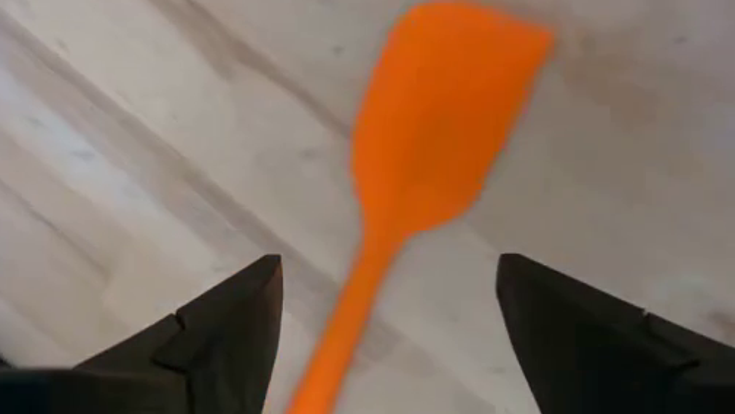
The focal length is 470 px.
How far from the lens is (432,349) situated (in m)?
0.17

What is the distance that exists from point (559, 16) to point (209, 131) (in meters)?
0.11

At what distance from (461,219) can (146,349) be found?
10.0cm

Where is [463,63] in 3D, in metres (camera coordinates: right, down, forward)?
(0.025, -0.037, 0.123)

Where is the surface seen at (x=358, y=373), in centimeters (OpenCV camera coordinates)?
(-0.4, 6.3, 18.1)

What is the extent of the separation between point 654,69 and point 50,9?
0.18 metres

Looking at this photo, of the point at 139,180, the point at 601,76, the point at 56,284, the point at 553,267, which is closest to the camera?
the point at 601,76

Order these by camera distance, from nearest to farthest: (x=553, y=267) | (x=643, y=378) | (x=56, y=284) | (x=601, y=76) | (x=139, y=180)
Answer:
(x=643, y=378), (x=601, y=76), (x=553, y=267), (x=139, y=180), (x=56, y=284)

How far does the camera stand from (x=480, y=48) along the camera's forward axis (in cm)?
12.1

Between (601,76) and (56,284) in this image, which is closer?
(601,76)

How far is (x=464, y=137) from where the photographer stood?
0.13m

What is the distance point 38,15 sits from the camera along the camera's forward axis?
0.15 meters

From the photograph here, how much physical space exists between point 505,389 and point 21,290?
0.712 feet

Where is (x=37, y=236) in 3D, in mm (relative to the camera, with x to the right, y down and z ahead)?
(-142, 13, 195)

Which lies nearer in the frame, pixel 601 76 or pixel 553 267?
pixel 601 76

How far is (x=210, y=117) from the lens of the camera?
5.86 inches

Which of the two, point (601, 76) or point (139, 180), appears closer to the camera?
point (601, 76)

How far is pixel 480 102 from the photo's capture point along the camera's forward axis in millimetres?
126

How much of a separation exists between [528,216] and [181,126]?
113 millimetres

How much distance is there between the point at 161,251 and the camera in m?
0.18

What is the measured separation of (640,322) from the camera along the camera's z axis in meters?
0.07

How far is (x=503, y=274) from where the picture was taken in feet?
0.35
